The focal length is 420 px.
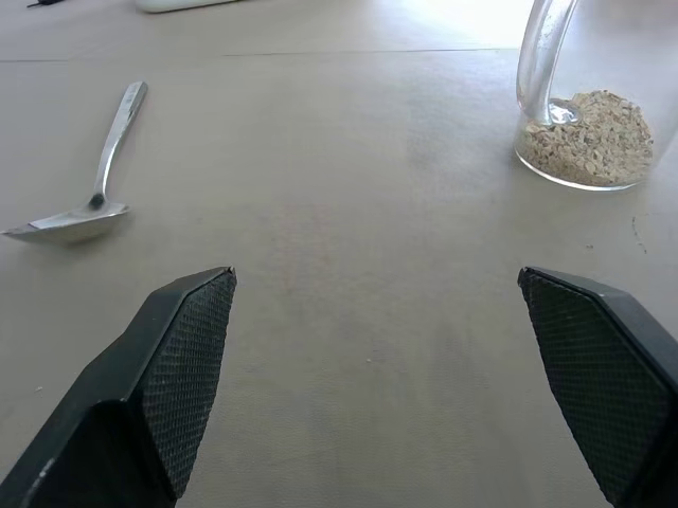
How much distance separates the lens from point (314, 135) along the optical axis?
0.232 meters

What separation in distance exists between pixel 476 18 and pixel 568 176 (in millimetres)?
186

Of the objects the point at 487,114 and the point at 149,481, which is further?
the point at 487,114

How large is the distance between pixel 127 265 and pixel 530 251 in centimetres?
16.5

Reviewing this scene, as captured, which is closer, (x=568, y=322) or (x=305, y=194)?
(x=568, y=322)

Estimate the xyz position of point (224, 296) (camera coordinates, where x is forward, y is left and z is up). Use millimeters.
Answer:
(97, 27, -9)

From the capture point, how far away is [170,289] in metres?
0.080

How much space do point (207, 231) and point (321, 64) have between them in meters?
0.163

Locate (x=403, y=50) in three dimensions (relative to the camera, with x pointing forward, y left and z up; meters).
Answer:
(0.295, -0.042, 0.142)

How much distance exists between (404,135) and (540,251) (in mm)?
97

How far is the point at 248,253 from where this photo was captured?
0.178 metres

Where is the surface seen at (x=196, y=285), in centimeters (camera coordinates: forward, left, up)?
(8.3, 2.8, -0.6)

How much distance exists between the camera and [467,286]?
163mm

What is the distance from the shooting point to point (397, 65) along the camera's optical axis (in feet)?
0.929

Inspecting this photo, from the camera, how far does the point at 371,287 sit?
16.4 cm

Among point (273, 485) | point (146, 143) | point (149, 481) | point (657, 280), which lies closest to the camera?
point (149, 481)

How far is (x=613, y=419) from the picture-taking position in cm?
6.8

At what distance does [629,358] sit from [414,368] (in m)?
0.081

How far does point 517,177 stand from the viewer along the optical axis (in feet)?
0.681

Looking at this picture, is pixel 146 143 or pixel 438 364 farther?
pixel 146 143

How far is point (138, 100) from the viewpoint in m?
0.249

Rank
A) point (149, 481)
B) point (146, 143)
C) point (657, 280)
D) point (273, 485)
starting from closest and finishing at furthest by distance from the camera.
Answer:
1. point (149, 481)
2. point (273, 485)
3. point (657, 280)
4. point (146, 143)

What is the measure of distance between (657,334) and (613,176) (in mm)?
155
